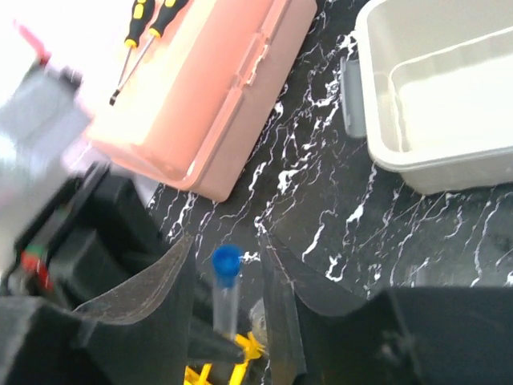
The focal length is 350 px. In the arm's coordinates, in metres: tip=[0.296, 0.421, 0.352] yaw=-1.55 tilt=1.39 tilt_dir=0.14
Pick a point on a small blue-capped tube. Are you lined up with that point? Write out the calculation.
Small blue-capped tube: pixel (222, 294)
Spot straight below the gripper: (383, 322)
Gap right in the picture ~ -0.021 m
Gap up in the picture ~ -0.016 m (measured in the arm's xy plane; from this camera angle, the point appears above the landing spot)
Picture right, in the arm's axes = (cos(yaw), sin(yaw)) = (cos(-1.55), sin(-1.55)) = (0.021, -1.000)
Picture up, in the arm's axes = (-sin(yaw), cos(yaw)) = (1.000, 0.021)
Move = gap right * picture right + gap up * picture up = -0.021 * (0.021, -1.000) + (-0.016) * (1.000, 0.021) = (-0.016, 0.021) m
Target = tip + move = (0.296, 0.421) + (-0.016, 0.021) = (0.280, 0.442) m
Distance to move = sqrt((-0.016)**2 + 0.021**2) = 0.026 m
Lined up (within 0.02 m)? 0.026 >= 0.02, so no
